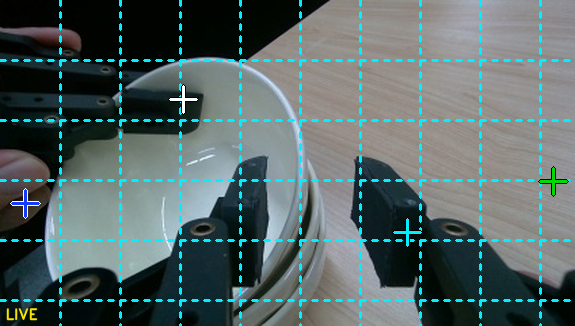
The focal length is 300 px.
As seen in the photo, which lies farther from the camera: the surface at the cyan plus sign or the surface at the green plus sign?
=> It's the surface at the green plus sign.
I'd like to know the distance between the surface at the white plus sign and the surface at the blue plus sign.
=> Roughly 7.9 cm in a straight line.
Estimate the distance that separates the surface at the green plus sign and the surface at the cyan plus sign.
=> ~18.9 cm
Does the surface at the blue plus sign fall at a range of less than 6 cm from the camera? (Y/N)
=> N
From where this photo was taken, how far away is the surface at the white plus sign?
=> Looks like 15.0 cm.
